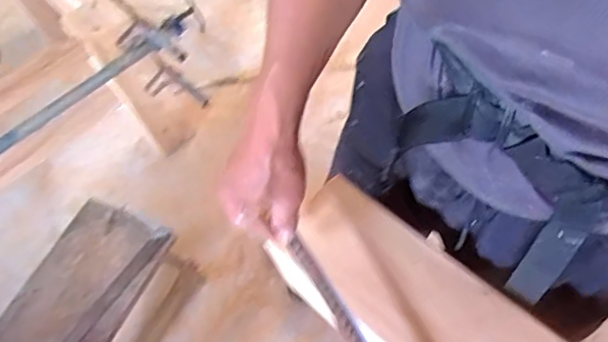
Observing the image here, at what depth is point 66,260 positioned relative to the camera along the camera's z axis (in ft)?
3.70

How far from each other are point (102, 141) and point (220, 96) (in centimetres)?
36.7

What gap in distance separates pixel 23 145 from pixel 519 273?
3.631 feet

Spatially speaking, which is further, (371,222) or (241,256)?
(241,256)

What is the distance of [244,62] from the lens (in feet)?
5.62

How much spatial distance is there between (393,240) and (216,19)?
53.70 inches

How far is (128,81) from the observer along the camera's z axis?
4.245 feet

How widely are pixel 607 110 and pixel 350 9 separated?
246mm

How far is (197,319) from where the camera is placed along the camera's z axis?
1318 mm

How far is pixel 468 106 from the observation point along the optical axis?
0.34 metres

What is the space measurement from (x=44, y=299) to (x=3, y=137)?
1.135ft

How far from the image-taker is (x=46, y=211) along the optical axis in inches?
59.01

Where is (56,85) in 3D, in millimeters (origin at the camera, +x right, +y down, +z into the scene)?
(-499, -175, 1185)

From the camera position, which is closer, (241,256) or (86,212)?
(86,212)

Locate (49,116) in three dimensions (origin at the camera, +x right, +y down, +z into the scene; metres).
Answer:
(-0.529, -0.113, 1.217)

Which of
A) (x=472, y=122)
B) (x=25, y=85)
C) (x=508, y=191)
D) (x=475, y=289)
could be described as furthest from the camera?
(x=25, y=85)

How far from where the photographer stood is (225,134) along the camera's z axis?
162.3 centimetres

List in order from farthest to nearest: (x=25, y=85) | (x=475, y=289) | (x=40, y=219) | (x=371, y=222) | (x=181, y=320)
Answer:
1. (x=40, y=219)
2. (x=181, y=320)
3. (x=25, y=85)
4. (x=371, y=222)
5. (x=475, y=289)

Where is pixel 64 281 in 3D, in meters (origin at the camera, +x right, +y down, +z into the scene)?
(-0.451, 0.214, 1.090)

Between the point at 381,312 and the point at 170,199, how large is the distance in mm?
1038

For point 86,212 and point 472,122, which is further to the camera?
point 86,212

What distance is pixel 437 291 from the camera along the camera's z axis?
514mm

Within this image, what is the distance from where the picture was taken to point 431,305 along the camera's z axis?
1.663 feet
